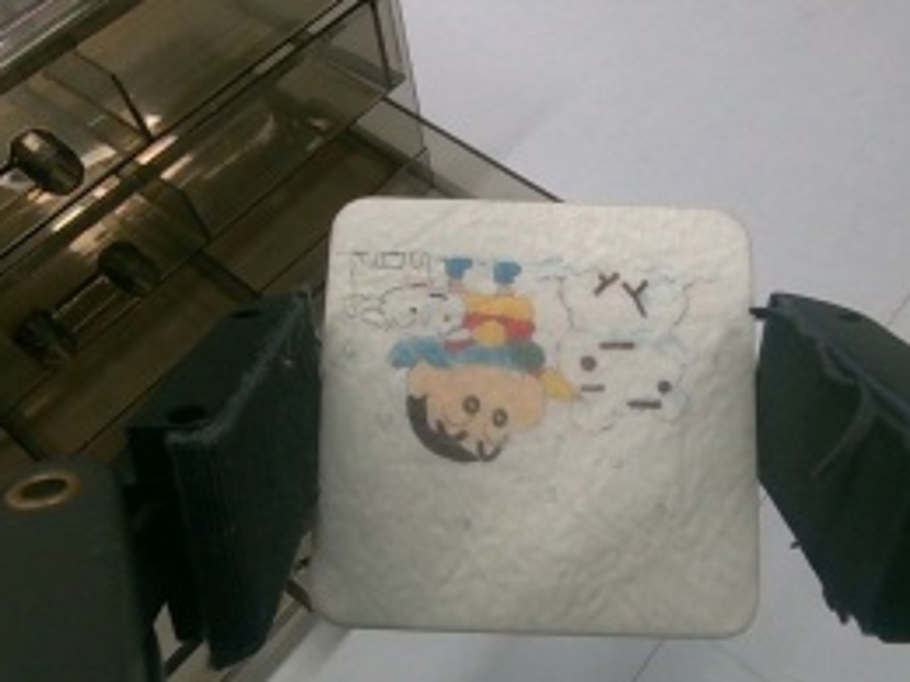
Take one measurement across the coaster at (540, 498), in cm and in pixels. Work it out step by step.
Real span ≈ 6.2 cm
Edges: (533, 632), (547, 206)
Apparent span = √((547 - 533)² + (632 - 206)²) = 426 px
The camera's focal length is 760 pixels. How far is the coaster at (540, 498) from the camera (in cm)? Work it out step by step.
Depth = focal length · real span / apparent span = 760 · 6.2 / 426 = 11.1 cm
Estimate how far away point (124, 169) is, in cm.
16.8
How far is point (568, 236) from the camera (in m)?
0.114
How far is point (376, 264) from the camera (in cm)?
11.2
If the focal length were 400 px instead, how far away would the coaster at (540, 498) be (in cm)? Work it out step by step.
Depth = focal length · real span / apparent span = 400 · 6.2 / 426 = 5.8 cm
